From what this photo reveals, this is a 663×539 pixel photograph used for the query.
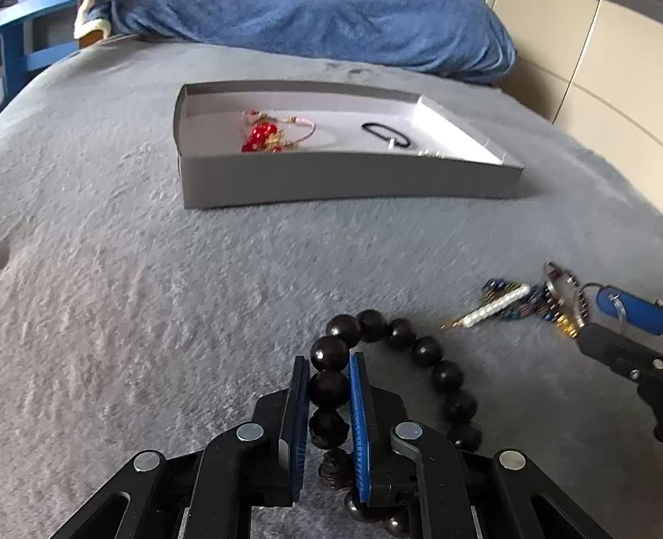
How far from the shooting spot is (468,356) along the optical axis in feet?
0.496

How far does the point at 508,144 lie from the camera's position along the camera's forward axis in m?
0.466

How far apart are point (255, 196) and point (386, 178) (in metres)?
0.089

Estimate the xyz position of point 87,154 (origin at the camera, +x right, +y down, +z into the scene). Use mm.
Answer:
(-211, -103, 225)

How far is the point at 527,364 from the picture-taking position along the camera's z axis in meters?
0.152

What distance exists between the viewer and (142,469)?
0.183 feet

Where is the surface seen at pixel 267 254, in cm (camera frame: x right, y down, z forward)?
(-3.4, -0.8, 17.7)

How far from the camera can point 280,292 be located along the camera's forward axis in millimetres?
160

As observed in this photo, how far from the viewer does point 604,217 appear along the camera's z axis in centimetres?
35.5

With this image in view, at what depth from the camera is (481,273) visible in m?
0.200

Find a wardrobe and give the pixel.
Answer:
(633, 57)

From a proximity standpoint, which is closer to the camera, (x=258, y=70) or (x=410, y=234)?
(x=410, y=234)

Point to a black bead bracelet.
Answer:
(447, 377)

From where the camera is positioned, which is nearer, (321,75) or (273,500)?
(273,500)

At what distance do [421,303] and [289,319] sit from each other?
6.9cm

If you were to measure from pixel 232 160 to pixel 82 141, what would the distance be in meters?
0.201

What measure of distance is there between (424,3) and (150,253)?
3.821 ft

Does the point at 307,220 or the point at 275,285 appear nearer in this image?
the point at 275,285

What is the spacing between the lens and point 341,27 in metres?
0.800
